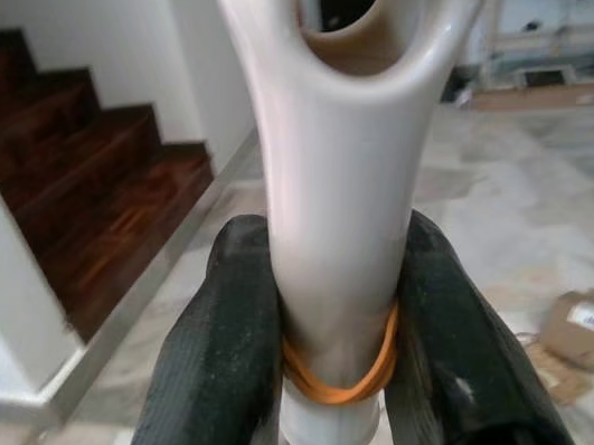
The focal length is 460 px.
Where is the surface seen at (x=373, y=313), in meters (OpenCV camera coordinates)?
(0.012, 0.014, 0.071)

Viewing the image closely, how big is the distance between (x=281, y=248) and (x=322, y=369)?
0.02 metres

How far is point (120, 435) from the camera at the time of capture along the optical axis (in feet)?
3.18

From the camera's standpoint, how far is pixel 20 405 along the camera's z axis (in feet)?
3.25

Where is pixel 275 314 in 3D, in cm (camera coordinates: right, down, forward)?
(-0.3, 1.3, 6.5)

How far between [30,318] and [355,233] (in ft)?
3.51

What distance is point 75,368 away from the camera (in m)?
1.04

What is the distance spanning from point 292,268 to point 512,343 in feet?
0.12

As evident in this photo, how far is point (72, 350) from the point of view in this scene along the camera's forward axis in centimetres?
105.7

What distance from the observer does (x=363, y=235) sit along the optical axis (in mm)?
62

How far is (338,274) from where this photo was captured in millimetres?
65

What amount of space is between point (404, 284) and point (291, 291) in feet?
0.06

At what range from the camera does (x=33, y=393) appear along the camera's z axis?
0.98 meters

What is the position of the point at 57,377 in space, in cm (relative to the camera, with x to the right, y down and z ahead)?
(-53.2, 34.4, 101.2)

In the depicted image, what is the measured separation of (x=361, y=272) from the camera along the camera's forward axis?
6.5cm

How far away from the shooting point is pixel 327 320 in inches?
2.74

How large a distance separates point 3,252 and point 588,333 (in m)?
1.20

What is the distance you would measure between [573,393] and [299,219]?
1.05 metres
